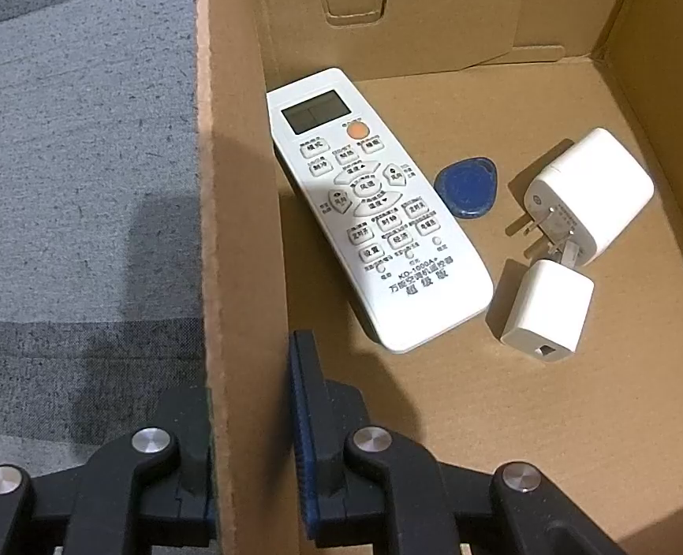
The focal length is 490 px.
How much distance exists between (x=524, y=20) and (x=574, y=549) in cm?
23.2

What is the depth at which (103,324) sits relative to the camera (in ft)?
0.620

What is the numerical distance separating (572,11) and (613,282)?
5.41 inches

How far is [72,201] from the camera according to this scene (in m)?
0.209

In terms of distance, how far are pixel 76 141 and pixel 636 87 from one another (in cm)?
31.0

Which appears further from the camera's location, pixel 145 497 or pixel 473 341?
pixel 473 341

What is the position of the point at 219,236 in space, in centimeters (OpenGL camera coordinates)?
(-2.2, 0.7, -8.8)

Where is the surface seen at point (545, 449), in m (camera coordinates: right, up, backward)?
(0.084, -0.070, -0.177)

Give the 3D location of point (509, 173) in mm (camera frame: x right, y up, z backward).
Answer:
(80, 46, -216)

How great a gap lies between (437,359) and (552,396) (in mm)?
53

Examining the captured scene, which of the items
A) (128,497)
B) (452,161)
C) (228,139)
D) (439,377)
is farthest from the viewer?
(452,161)

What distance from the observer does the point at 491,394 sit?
18.4 centimetres

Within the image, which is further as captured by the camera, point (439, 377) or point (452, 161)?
point (452, 161)

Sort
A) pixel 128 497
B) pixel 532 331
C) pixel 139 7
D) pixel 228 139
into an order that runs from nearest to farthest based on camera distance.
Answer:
pixel 128 497 < pixel 228 139 < pixel 532 331 < pixel 139 7

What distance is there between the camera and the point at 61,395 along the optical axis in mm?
177

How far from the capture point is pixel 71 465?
6.56 inches

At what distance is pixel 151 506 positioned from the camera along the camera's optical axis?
69 mm

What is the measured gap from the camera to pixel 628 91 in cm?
22.9

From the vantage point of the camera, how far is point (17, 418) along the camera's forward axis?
0.171 meters

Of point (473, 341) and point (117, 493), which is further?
point (473, 341)

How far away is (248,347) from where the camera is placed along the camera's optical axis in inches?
3.65

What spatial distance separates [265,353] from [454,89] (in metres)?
0.186
